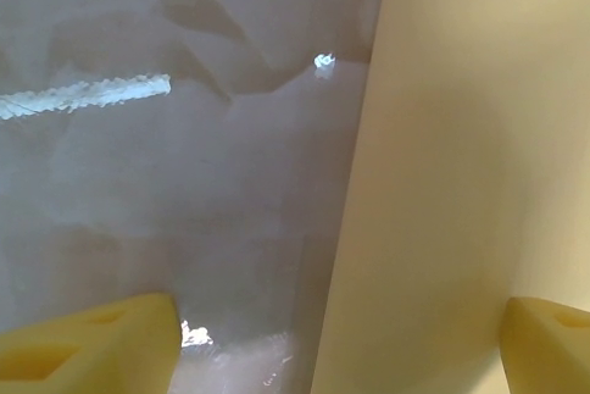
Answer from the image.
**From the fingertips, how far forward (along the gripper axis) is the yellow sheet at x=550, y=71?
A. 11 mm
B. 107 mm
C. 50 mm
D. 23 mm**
D

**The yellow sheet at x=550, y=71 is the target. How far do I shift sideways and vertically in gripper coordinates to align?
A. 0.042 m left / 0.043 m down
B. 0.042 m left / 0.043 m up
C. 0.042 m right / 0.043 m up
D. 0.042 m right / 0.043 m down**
C

